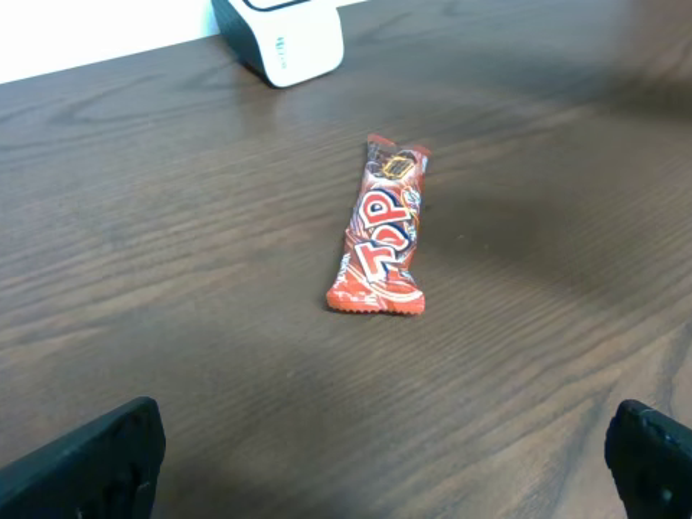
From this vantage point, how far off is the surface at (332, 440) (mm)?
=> I'd estimate 225 mm.
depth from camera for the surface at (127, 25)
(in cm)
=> Roughly 49.9 cm from the viewpoint.
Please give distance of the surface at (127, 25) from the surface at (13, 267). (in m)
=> They're about 0.313 m apart.
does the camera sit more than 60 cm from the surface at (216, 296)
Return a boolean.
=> False
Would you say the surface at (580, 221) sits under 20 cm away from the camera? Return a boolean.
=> False
